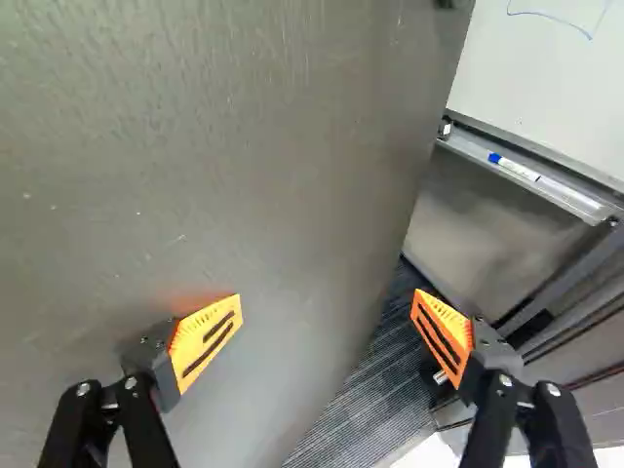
Operator: Distance from camera to the whiteboard: does it exceed 200mm? Yes or no?
Robot: Yes
